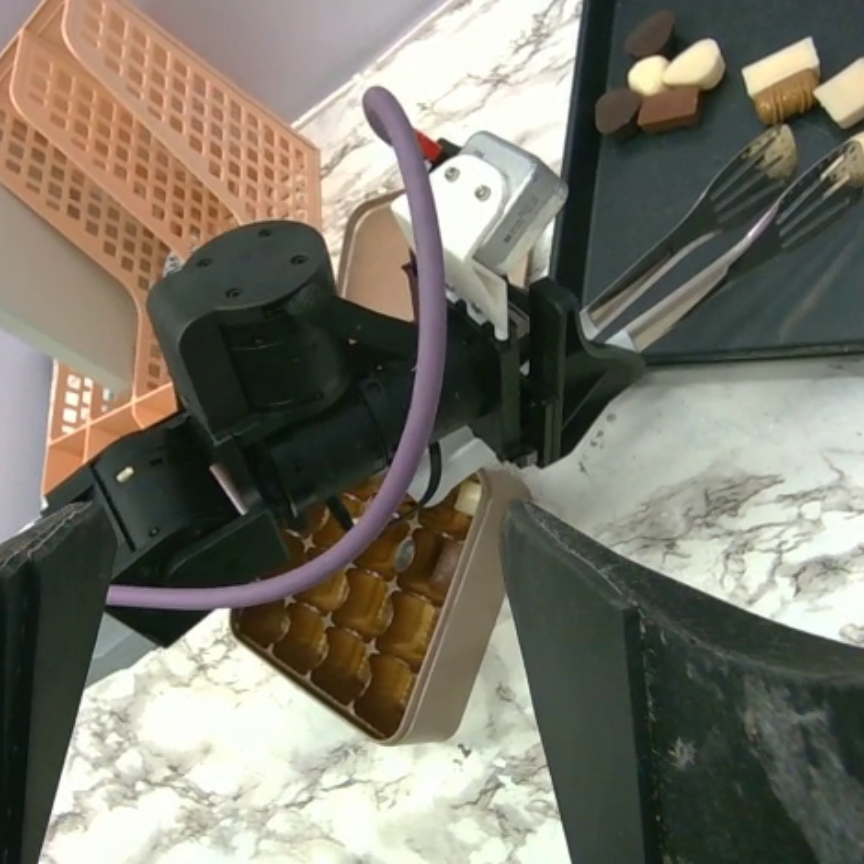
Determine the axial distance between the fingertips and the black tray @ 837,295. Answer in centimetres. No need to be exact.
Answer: 22 centimetres
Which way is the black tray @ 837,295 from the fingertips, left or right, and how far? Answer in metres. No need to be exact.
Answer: 0.28 metres to the right
